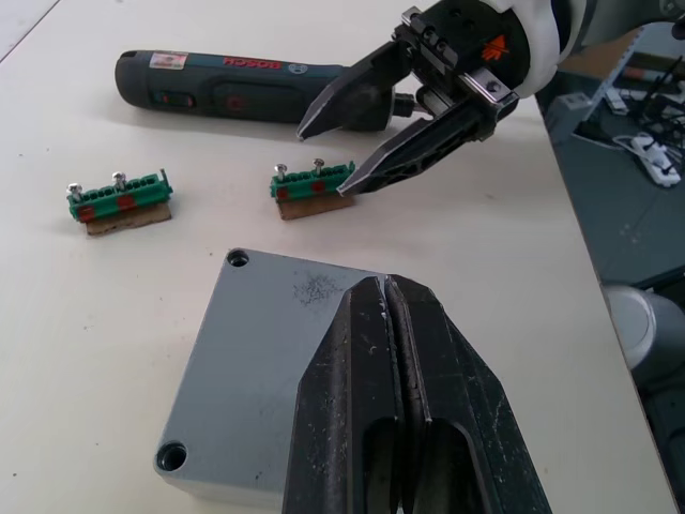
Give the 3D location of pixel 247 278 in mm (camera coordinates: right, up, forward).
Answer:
(-34, -8, 149)

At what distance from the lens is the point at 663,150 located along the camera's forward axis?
1442 mm

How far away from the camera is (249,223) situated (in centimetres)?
23.1

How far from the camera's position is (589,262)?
248 millimetres

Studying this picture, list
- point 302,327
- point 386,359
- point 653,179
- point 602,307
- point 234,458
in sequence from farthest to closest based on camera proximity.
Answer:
point 653,179, point 602,307, point 302,327, point 234,458, point 386,359

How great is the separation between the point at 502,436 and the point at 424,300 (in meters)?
0.027

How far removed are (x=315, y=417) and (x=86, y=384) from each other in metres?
0.154

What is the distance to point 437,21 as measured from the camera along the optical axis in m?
0.195

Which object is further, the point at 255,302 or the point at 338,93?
the point at 338,93

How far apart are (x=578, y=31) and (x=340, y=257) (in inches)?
6.25

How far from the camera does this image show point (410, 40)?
206mm

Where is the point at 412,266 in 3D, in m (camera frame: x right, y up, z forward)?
(0.037, -0.005, 0.227)

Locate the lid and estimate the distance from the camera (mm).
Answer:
(278, 375), 130 mm

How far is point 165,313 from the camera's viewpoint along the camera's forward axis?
0.195 metres

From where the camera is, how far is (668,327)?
33.0 cm

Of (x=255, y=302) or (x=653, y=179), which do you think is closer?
(x=255, y=302)

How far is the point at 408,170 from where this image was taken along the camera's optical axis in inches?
8.00

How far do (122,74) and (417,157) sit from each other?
0.606 feet
